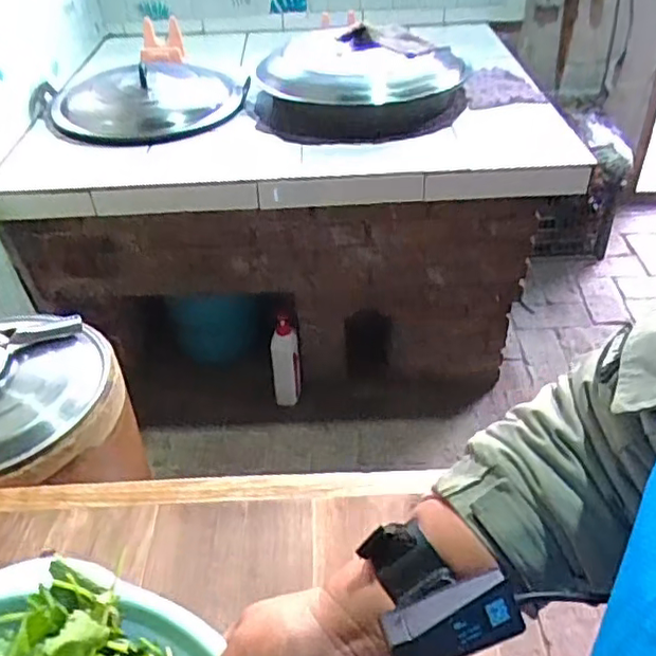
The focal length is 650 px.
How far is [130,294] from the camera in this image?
62.90 inches

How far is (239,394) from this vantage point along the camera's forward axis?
193.4 cm

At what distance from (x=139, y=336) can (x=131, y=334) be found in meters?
0.02

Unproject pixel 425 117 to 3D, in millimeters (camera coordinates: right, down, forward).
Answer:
(221, -473, 1474)

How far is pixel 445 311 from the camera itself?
1637 millimetres

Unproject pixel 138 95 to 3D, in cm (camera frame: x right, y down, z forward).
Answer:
(-43.5, -53.2, 149.9)

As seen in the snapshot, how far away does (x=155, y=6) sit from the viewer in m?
1.85

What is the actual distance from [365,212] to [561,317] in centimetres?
95.9

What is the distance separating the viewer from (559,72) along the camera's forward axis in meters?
2.39

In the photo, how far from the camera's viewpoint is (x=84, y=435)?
2.880ft

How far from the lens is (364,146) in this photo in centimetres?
145.5

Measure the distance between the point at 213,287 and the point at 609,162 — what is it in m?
1.35

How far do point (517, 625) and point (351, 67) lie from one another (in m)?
1.40

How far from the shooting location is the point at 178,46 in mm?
1727

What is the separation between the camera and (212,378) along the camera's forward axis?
6.163ft

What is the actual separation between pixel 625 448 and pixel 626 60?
2416 mm

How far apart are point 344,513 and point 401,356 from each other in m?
1.05

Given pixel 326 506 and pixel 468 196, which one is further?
pixel 468 196

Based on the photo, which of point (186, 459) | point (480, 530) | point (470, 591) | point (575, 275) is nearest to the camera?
point (470, 591)

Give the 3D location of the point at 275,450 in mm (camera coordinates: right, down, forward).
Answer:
(-133, 309, 1654)

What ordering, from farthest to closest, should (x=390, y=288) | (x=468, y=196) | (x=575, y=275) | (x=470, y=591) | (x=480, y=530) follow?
1. (x=575, y=275)
2. (x=390, y=288)
3. (x=468, y=196)
4. (x=480, y=530)
5. (x=470, y=591)

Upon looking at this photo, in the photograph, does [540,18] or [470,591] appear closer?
[470,591]

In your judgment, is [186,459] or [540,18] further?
[540,18]
